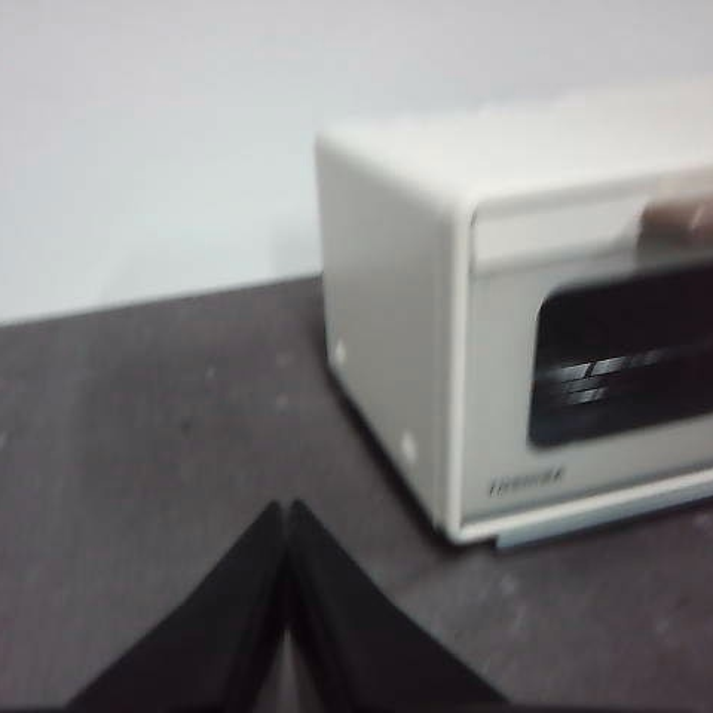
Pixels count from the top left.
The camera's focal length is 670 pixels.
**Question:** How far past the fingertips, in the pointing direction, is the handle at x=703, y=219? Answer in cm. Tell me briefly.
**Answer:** The gripper's remaining advance to be level with the handle at x=703, y=219 is 14.9 cm.

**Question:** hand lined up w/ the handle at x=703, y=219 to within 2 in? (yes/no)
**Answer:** No

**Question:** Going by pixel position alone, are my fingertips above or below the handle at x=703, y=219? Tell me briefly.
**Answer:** In the picture, the fingertips are below the handle at x=703, y=219.

